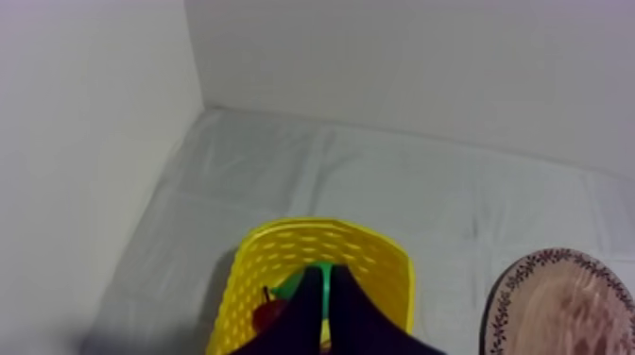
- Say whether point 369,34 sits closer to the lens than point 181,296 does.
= No
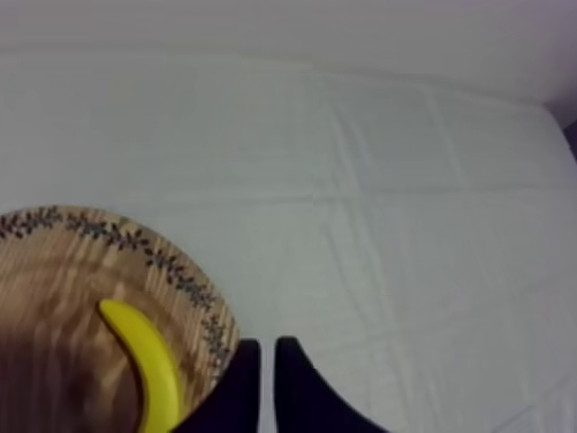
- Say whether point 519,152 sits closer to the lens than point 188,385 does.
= No
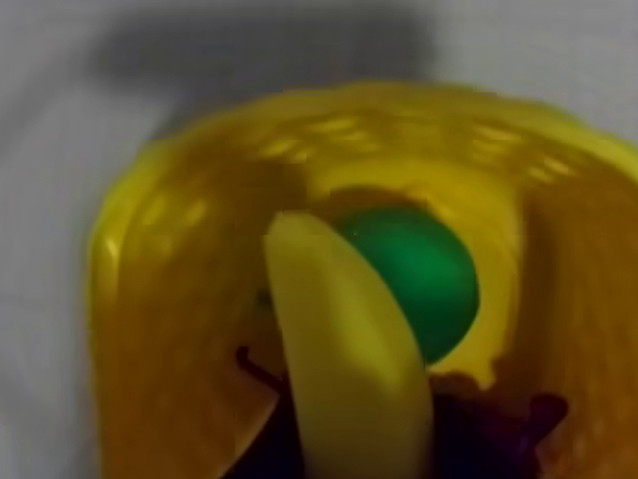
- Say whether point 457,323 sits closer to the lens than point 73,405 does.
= Yes
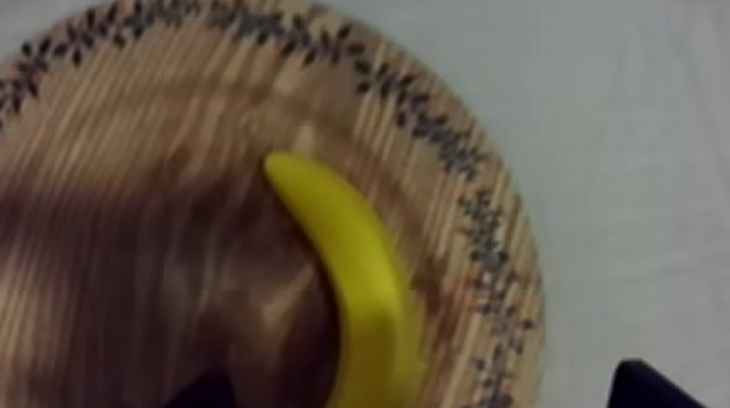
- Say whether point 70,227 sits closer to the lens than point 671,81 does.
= Yes
